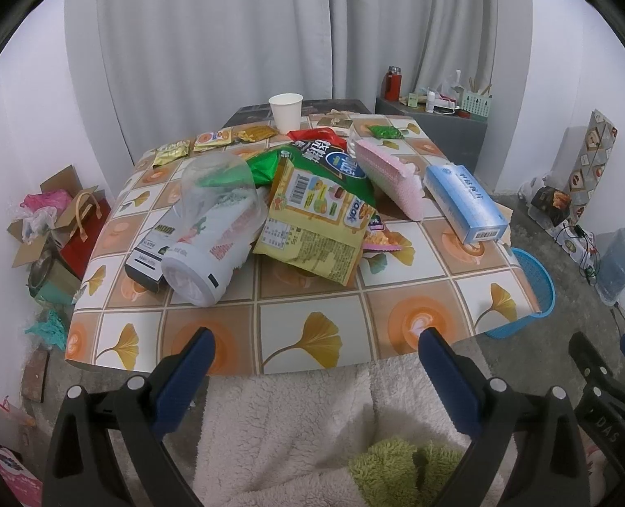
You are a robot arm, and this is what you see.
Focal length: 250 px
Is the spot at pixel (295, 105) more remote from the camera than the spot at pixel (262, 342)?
yep
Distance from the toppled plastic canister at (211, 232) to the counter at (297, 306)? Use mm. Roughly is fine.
About 103 millimetres, straight-line.
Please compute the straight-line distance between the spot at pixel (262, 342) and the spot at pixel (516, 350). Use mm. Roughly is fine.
~850 millimetres
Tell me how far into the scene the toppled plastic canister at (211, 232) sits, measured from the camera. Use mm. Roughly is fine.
Somewhere near 210 millimetres.
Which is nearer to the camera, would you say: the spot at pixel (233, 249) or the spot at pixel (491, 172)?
It's the spot at pixel (233, 249).
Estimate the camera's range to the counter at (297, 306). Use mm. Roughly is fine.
The counter at (297, 306) sits about 230 millimetres away.
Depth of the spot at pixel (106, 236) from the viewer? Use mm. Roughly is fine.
Roughly 326 millimetres.
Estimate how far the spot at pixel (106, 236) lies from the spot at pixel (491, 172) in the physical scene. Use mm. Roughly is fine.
My estimate is 1702 millimetres.
